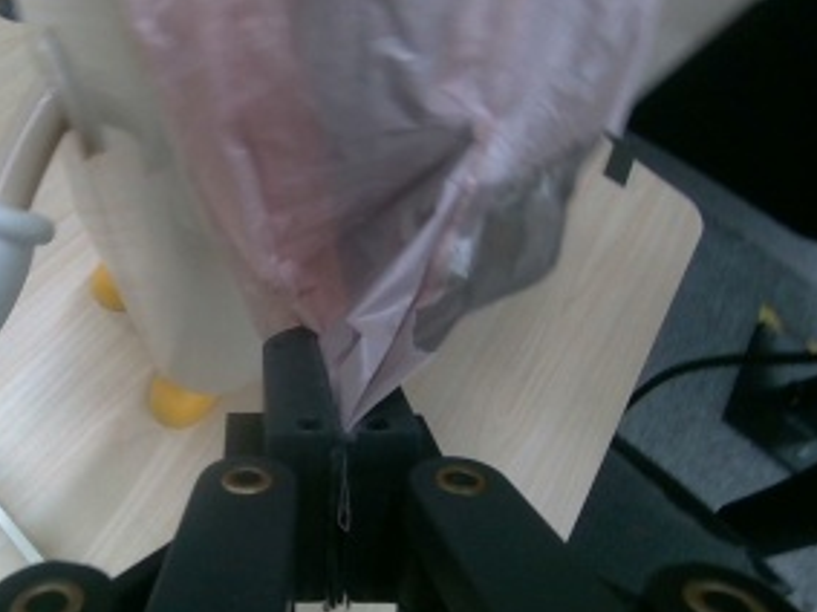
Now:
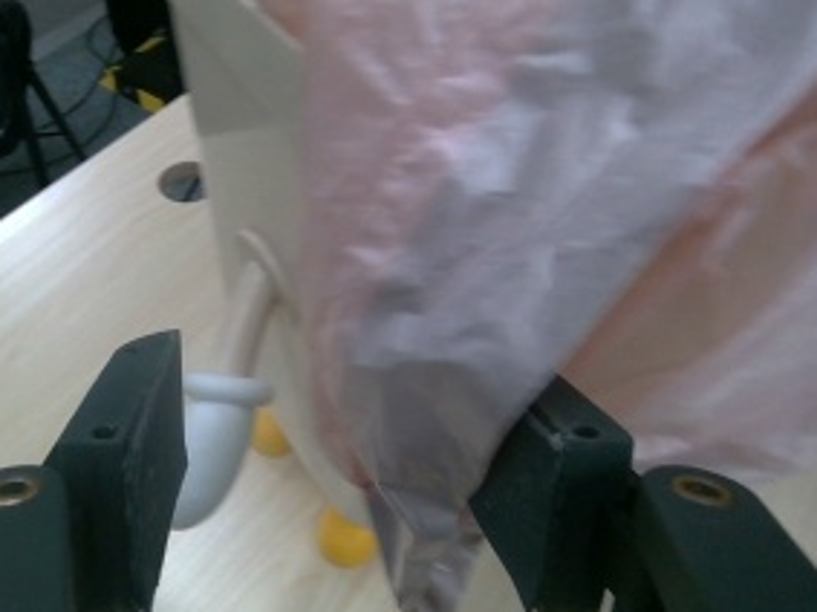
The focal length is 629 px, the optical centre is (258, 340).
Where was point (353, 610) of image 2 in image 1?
[187, 463]
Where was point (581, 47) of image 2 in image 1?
out of view
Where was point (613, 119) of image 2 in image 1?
out of view
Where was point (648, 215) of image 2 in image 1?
out of view
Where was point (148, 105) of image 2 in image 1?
out of view
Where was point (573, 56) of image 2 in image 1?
out of view
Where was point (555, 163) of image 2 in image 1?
out of view
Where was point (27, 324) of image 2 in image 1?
out of view
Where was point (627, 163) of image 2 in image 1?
out of view
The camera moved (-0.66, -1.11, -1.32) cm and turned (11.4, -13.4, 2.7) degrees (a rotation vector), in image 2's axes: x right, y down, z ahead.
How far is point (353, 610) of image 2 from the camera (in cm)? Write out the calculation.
Same point in image 1: (187, 463)
Lens distortion: small
With the camera's turn undone = (187, 463) rotated by (-11.4, 13.4, -2.7) degrees = (345, 601)
Shift in y = 601 - 610 = -9 px, too small to triangulate
Depth by eye: about 34.6 cm
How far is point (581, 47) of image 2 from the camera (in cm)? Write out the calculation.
Same point in image 1: out of view, so can't triangulate
Depth by eye: about 7.2 cm
